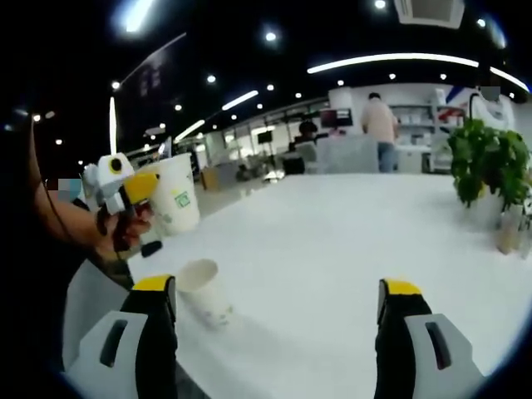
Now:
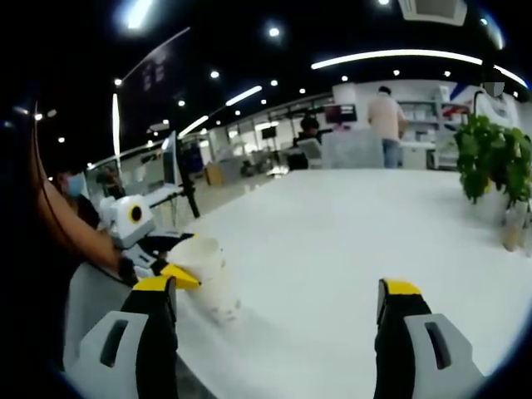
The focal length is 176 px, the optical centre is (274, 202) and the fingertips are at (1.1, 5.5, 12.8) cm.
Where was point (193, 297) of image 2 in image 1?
[187, 301]
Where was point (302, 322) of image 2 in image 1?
[296, 326]
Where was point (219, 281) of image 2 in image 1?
[212, 287]
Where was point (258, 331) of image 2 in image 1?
[254, 335]
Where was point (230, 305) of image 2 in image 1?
[223, 310]
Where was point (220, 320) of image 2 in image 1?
[214, 324]
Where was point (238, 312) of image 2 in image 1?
[231, 316]
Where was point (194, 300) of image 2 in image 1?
[189, 304]
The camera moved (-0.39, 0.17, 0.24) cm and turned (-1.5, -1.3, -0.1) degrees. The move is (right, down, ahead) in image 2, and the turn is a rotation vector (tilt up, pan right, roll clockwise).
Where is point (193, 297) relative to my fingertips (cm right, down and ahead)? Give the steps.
In image 1: (187, 301)
Lens distortion: too large to triangulate
Depth: about 18.8 cm
Right of the camera: about -10.7 cm
Down from the camera: about 12.4 cm
From the fingertips = (right, down, depth) - fingertips = (-10.7, 12.4, 18.8) - (1.1, 5.5, 12.8) = (-11.8, 6.9, 6.0) cm
Between the fingers? no
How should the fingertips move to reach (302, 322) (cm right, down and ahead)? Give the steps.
In image 1: (296, 326)
Lens distortion: too large to triangulate
Depth: about 21.0 cm
Right of the camera: about 4.1 cm
Down from the camera: about 17.4 cm
From the fingertips = (right, down, depth) - fingertips = (4.1, 17.4, 21.0) - (1.1, 5.5, 12.8) = (3.0, 11.9, 8.2) cm
Between the fingers? no
